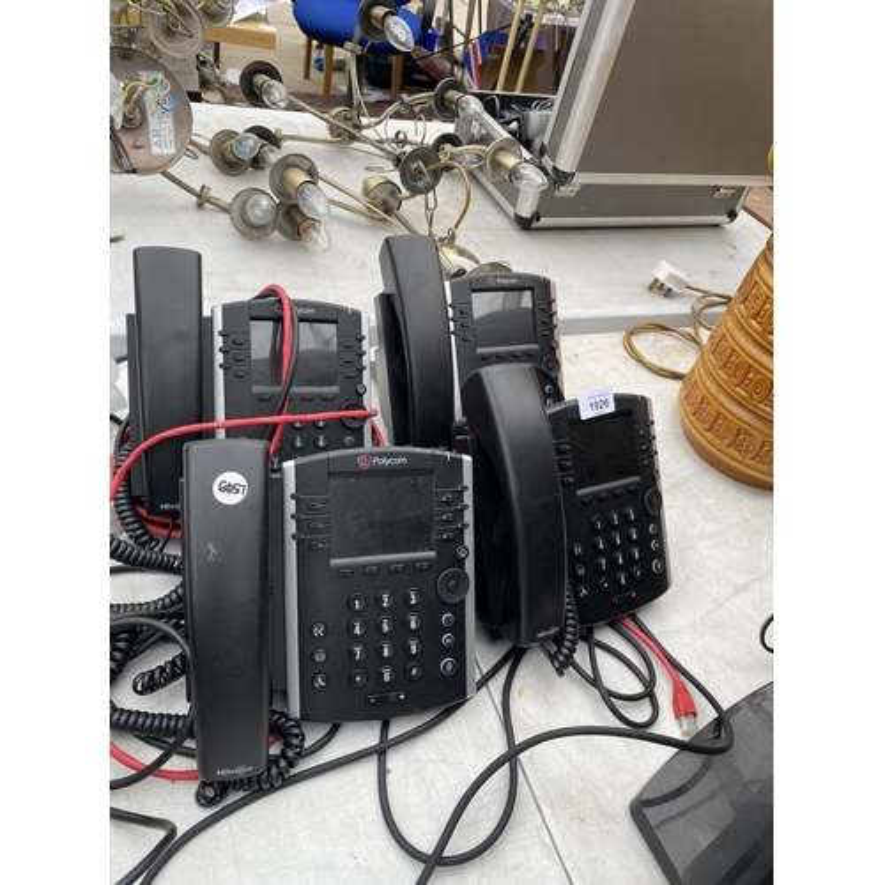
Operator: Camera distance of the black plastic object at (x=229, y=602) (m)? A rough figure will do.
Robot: 0.59 meters
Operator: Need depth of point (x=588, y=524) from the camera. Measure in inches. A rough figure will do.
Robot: 31 inches
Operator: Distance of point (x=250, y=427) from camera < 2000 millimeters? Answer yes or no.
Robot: yes
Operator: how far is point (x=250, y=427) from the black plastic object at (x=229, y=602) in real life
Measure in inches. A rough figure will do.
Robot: 8 inches
